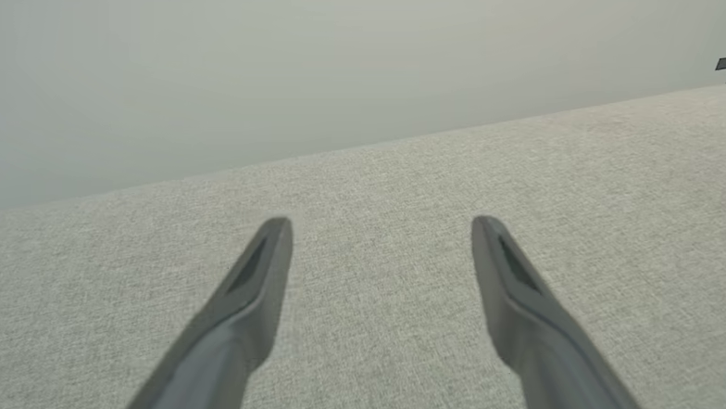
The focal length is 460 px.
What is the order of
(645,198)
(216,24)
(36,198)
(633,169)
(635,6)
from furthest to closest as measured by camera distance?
(635,6) > (36,198) > (216,24) > (633,169) > (645,198)

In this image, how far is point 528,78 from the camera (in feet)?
2.099

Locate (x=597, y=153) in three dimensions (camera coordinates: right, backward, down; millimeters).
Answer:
(170, -326, -37)

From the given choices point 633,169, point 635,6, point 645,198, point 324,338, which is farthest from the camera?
point 635,6

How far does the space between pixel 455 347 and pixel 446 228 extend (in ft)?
0.269

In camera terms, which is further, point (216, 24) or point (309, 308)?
point (216, 24)

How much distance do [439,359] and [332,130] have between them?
0.458 m

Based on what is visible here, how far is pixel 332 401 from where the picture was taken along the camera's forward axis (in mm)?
173

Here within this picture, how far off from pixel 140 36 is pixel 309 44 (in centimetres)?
18.7

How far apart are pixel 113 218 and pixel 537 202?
27.0 cm

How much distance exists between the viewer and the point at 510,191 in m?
0.286

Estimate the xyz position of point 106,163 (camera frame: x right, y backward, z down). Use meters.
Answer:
(-0.319, -0.556, -0.051)

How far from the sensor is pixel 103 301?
0.731 feet

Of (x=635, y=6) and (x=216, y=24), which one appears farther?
(x=635, y=6)

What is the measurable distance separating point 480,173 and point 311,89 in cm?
32.0

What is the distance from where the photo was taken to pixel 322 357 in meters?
0.189

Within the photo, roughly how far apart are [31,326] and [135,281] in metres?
0.050

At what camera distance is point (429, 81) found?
602 millimetres

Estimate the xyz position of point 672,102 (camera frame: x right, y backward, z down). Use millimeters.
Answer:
(302, -433, -100)

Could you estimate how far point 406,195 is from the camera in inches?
11.48

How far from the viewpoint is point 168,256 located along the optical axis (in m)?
0.250

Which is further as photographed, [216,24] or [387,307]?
[216,24]

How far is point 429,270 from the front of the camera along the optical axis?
0.228 metres
